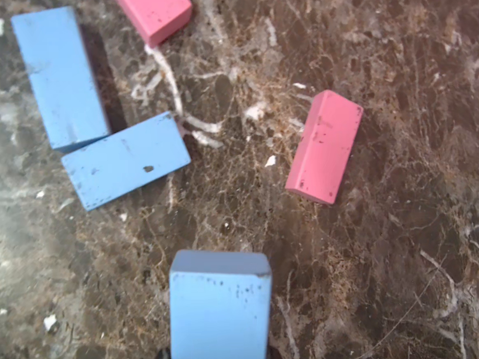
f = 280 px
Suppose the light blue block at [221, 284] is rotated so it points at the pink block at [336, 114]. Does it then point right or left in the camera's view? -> Right
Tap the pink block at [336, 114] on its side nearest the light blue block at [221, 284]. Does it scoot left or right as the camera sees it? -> Right
